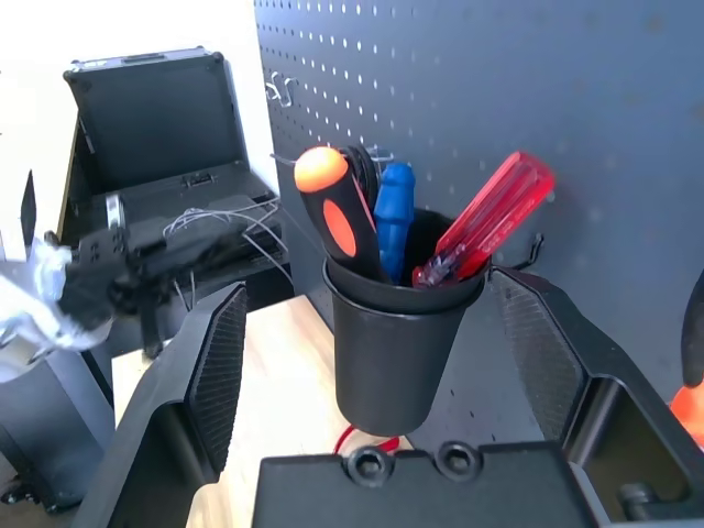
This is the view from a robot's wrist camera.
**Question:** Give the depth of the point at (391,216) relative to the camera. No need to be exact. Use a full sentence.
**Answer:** By my estimate, the point at (391,216) is 210 millimeters from the camera.

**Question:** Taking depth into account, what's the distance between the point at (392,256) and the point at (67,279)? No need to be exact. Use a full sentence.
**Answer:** The real-world distance between the point at (392,256) and the point at (67,279) is approximately 218 millimeters.

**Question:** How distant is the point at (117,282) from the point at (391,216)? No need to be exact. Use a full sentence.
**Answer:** A string stretched from the point at (391,216) to the point at (117,282) would measure 199 millimeters.

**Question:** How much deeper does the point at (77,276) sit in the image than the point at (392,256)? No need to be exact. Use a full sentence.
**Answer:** In this image, the point at (77,276) is behind the point at (392,256) by roughly 69 millimeters.

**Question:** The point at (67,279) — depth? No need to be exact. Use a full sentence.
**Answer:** The point at (67,279) has a depth from the camera of 283 millimeters.

